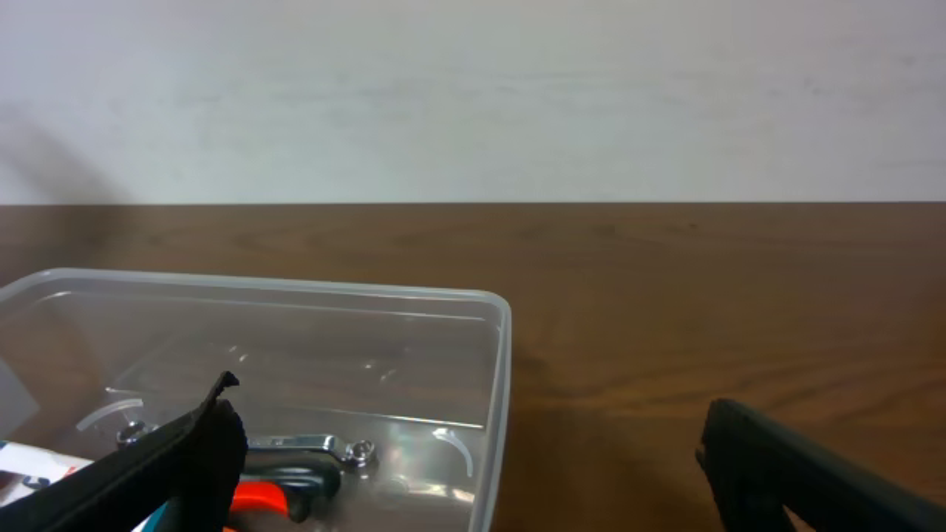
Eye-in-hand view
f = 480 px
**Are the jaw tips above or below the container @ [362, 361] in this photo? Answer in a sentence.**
In the photo, the jaw tips are below the container @ [362, 361].

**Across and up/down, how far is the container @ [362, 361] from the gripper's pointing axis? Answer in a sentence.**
The in-plane displacement from the gripper axis to the container @ [362, 361] amounts to 7 centimeters left and 11 centimeters down.

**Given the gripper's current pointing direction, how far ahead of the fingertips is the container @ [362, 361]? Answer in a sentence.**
For the fingertips to be even with the container @ [362, 361], the arm must advance 18 centimeters.

